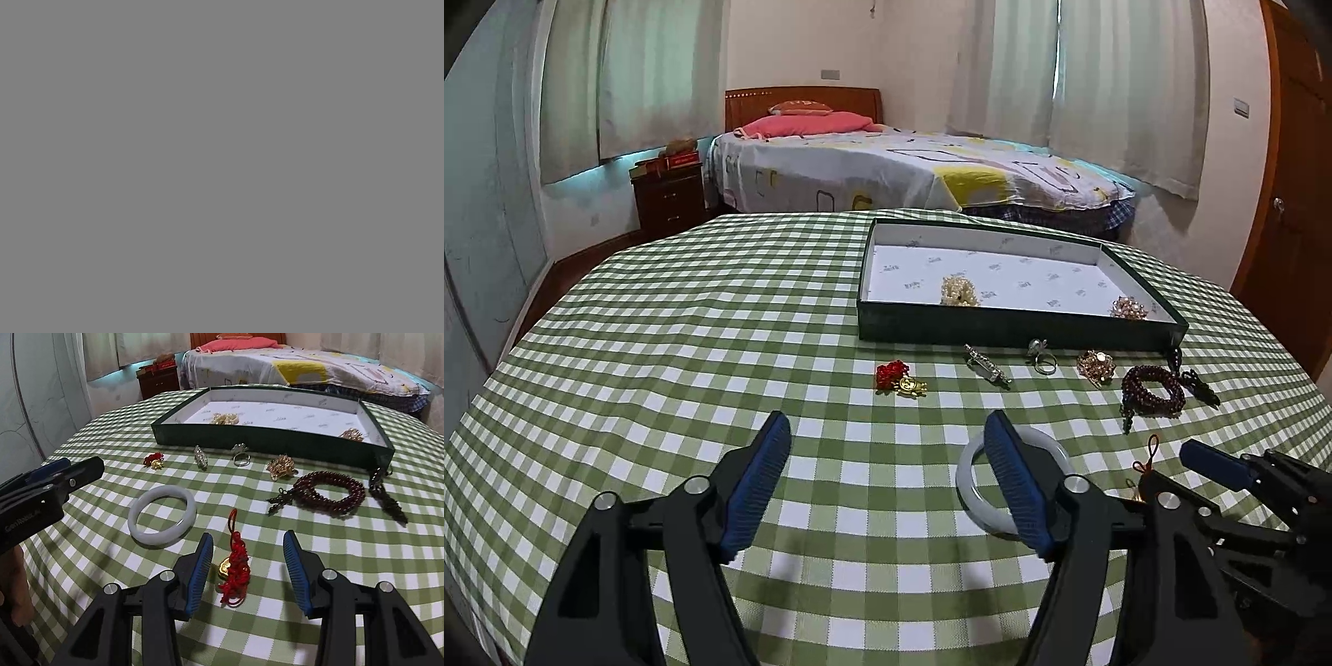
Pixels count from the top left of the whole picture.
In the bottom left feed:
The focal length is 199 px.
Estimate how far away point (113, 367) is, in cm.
158.7
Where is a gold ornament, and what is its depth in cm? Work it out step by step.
Location: (282, 466)
Endpoints: (268, 472), (293, 463)
Apparent size = sqrt((293 - 268)^2 + (472 - 463)^2) = 27 px
True size: about 2.9 cm
Depth = focal length * true size / apparent size = 199 * 2.9 / 27 = 21.4 cm
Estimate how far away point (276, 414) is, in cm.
33.3
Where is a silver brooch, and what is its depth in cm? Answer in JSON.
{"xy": [202, 458], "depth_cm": 22.8}
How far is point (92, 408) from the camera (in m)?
1.842
